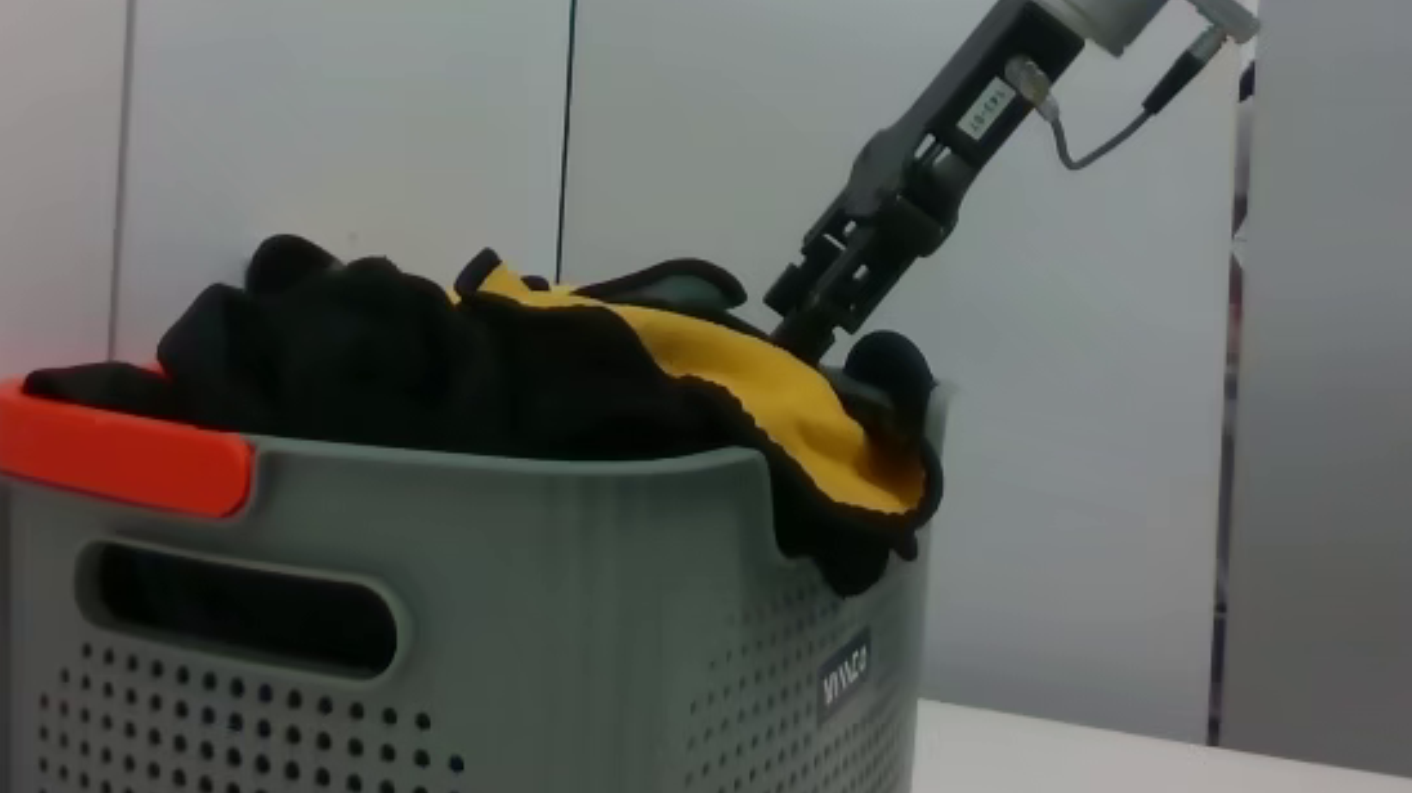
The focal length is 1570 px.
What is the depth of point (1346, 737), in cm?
114.4
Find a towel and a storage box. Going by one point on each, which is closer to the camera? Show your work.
Towel: pixel (782, 405), depth ≈ 51.5 cm
Storage box: pixel (552, 655), depth ≈ 42.0 cm
Depths: 42.0 < 51.5
Closer: storage box
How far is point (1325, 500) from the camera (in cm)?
114.7
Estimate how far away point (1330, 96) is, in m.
1.157
